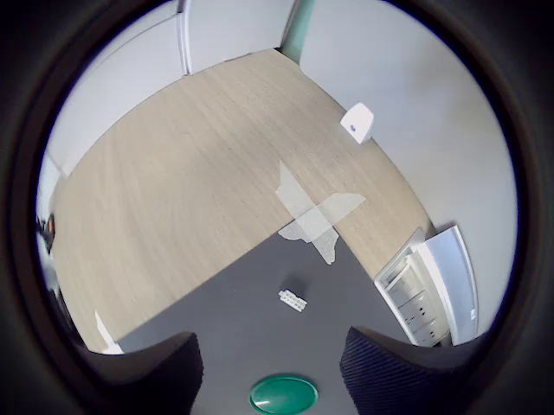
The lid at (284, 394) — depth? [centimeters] 20.7 cm
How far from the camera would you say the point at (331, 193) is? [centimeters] 29.3 cm
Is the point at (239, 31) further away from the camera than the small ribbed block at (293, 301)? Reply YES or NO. YES
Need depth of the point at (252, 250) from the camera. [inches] 10.4 in
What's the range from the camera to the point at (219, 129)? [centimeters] 30.5 cm
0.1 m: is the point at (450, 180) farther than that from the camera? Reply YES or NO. YES
